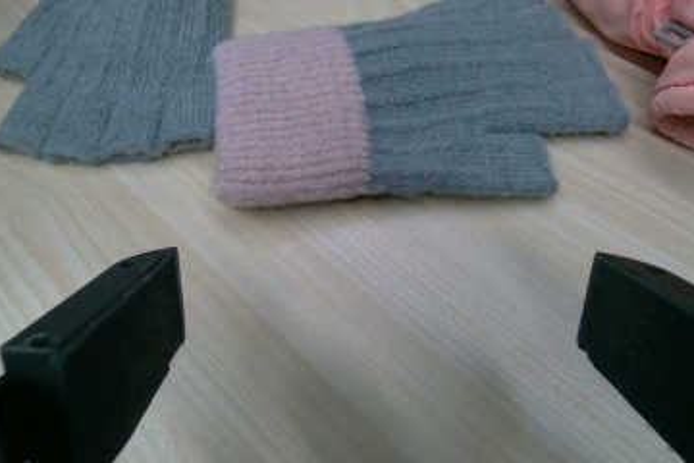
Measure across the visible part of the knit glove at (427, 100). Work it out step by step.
Actual size ~ 15.0 cm
Endpoints: (219, 108), (616, 94)
Size in the image = sqrt((616 - 219)**2 + (108 - 94)**2) = 397 px
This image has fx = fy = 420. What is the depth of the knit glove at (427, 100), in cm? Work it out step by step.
Distance = focal length * actual size / size in the image = 420 * 15.0 / 397 = 15.9 cm
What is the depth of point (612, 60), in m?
0.177
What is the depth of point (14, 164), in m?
0.168
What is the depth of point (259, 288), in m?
0.137
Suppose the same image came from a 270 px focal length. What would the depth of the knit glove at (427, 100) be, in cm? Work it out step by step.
Distance = focal length * actual size / size in the image = 270 * 15.0 / 397 = 10.2 cm
